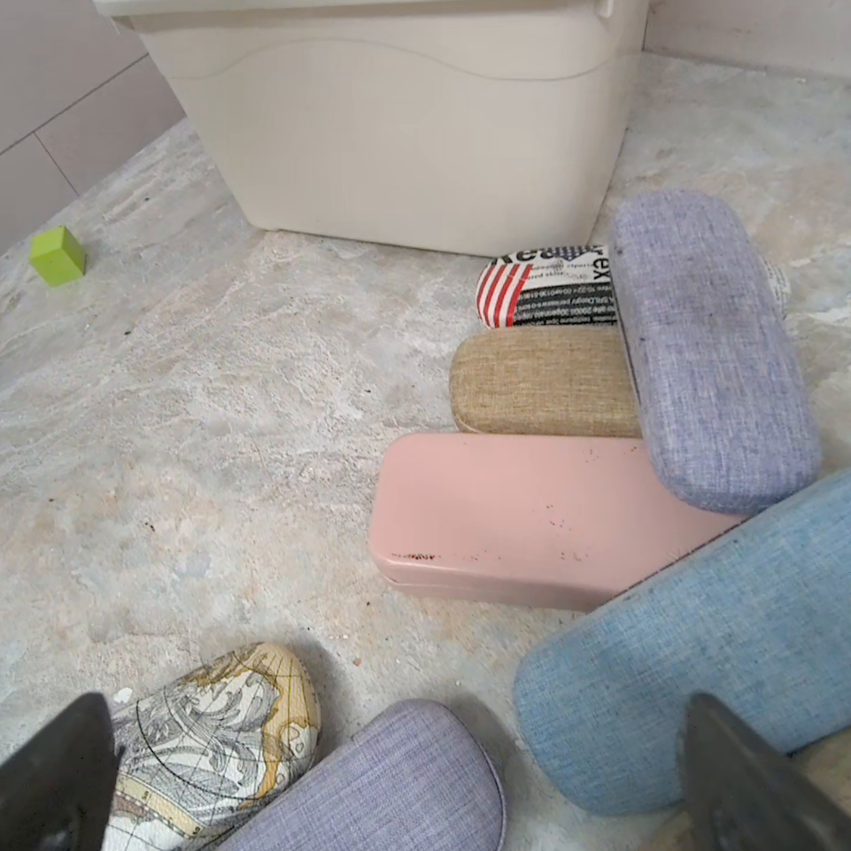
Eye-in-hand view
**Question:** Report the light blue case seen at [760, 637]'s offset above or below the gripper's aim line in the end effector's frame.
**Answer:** Down: 2.7 inches.

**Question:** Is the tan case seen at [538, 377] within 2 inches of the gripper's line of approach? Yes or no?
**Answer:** No.

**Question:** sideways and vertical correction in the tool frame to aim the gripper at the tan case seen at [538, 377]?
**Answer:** Right: 2.9 inches, down: 1.7 inches.

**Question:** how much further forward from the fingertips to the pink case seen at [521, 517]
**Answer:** Approx. 5.9 inches.

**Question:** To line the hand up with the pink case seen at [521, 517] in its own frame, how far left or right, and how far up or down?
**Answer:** Right: 2.3 inches, down: 3.2 inches.

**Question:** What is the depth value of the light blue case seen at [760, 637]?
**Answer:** Approx. 7.6 inches.

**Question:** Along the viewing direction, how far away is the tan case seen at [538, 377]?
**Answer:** Approx. 11.7 inches.

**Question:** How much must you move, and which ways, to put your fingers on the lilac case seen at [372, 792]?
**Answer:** Left: 0.2 inches, down: 5.3 inches, forward: 2.8 inches.

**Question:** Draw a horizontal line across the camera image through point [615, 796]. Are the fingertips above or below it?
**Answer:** Above.

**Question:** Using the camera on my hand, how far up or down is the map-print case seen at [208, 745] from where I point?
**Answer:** Down: 5.6 inches.

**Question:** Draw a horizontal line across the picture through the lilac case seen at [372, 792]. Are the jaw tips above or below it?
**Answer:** Above.

